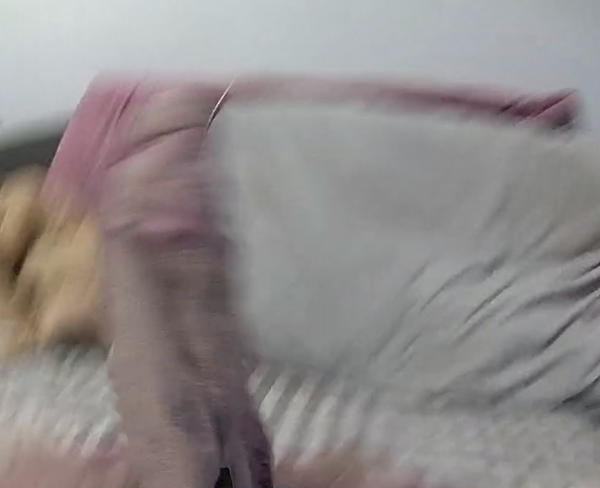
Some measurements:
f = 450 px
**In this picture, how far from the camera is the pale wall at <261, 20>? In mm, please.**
964 mm

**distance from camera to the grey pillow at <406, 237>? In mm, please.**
634 mm

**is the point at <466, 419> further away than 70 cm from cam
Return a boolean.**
false

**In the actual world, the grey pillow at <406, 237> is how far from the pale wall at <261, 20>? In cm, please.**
65.2 cm

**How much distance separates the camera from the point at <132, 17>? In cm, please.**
100.8 cm

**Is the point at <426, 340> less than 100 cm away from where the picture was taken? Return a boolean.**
true

